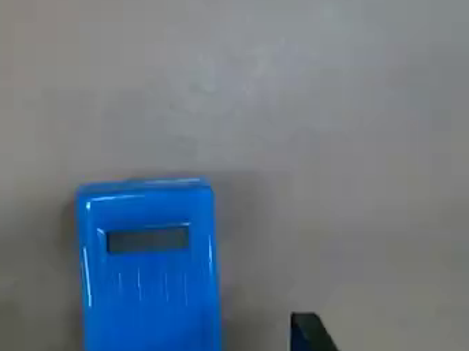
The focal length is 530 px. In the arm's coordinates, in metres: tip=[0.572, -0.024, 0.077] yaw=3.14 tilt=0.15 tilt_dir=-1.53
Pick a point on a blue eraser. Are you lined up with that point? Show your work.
Blue eraser: pixel (144, 295)
Where the gripper would land: (146, 285)
Offset right in the picture: about -0.001 m
Offset up in the picture: about -0.003 m
Picture right, in the arm's axes = (cos(yaw), sin(yaw)) = (cos(3.14), sin(3.14)) = (-1.000, 0.002)
Picture up, in the arm's axes = (-sin(yaw), cos(yaw)) = (-0.002, -1.000)
Move = offset right * picture right + offset up * picture up = -0.001 * (-1.000, 0.002) + (-0.003) * (-0.002, -1.000) = (0.001, 0.003) m
Goal = tip + move = (0.572, -0.024) + (0.001, 0.003) = (0.573, -0.021) m
Length of the move = sqrt(0.001^2 + 0.003^2) = 0.003 m
Lined up (within 0.02 m)? 0.003 < 0.02, so yes
